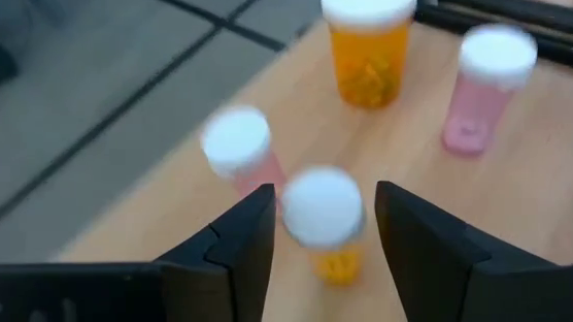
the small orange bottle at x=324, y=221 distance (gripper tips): 1.0 cm
